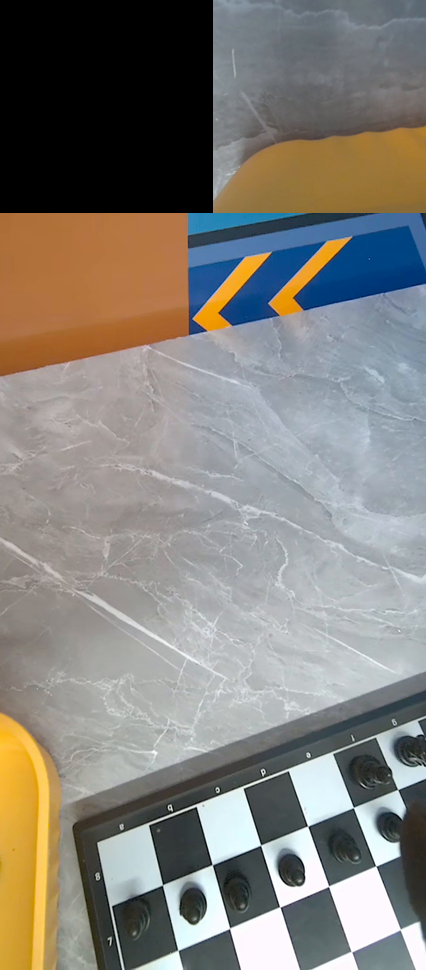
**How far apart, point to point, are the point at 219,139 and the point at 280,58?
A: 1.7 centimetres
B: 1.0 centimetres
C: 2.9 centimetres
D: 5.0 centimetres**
D

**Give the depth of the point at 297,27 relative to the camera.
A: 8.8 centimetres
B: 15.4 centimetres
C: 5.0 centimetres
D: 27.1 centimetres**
A

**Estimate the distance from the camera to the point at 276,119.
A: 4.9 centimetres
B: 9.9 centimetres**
B

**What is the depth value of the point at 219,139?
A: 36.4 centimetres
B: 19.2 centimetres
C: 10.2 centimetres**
C

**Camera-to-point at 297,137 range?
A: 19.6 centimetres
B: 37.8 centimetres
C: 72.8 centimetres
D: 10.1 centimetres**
D

